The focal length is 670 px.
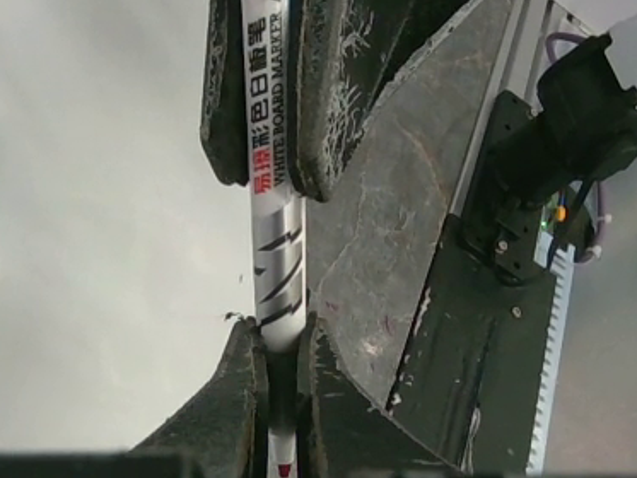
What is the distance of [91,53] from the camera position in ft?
1.470

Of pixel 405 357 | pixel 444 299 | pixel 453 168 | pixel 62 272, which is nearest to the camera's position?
pixel 62 272

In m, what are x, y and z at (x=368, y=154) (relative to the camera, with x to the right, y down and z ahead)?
(0.039, -0.067, 0.533)

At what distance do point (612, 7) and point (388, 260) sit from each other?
492mm

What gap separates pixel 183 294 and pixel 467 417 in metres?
0.215

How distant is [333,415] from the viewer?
90 millimetres

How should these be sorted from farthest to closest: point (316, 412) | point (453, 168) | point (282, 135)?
point (453, 168) > point (282, 135) > point (316, 412)

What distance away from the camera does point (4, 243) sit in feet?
1.201

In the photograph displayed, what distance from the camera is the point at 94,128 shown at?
42.5 centimetres

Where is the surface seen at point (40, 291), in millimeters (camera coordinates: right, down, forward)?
(-154, 29, 364)

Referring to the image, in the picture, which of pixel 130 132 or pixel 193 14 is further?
pixel 193 14

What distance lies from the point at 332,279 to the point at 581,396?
0.228 m

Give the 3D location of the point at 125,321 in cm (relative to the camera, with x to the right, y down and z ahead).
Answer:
(-11.1, 4.8, 38.0)

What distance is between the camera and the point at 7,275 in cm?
35.9

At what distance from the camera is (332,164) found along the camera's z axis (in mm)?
114

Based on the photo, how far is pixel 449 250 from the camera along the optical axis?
1.734ft

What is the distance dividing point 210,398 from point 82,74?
392 mm

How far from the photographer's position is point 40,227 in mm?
380

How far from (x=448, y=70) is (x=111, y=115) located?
33.2 centimetres

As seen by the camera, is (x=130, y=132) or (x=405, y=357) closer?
(x=130, y=132)

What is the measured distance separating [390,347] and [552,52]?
17.32 inches

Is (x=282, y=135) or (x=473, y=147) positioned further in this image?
(x=473, y=147)

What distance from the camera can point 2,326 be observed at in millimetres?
347
